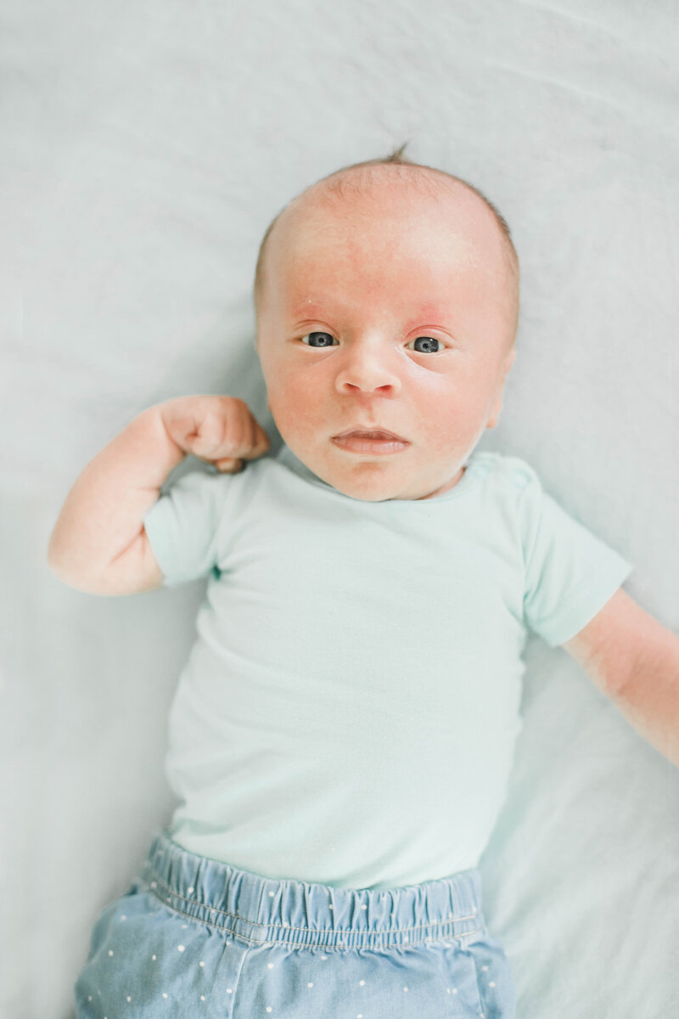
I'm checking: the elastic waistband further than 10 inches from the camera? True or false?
true

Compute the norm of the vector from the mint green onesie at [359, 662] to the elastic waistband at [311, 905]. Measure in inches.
about 3.8 inches

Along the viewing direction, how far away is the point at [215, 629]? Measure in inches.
about 22.3 inches

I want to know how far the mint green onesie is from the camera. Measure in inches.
about 21.2 inches

